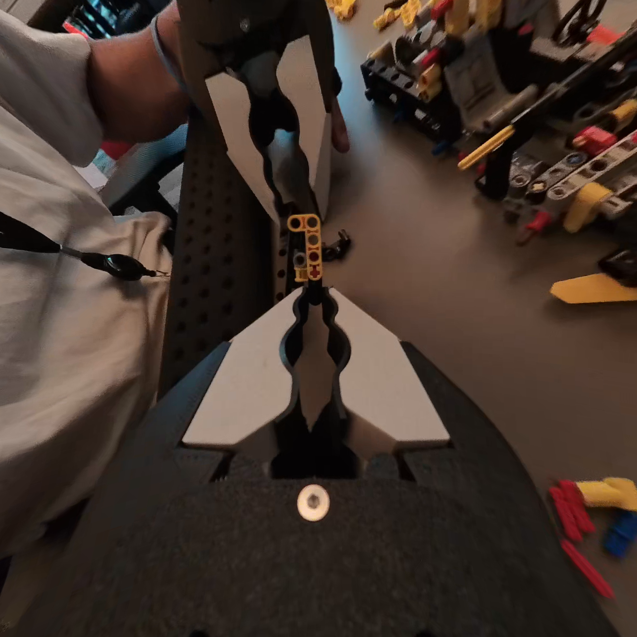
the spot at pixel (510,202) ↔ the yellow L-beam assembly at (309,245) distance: 9.9 cm
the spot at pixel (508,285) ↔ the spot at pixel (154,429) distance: 15.7 cm
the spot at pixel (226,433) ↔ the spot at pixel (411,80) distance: 22.4 cm
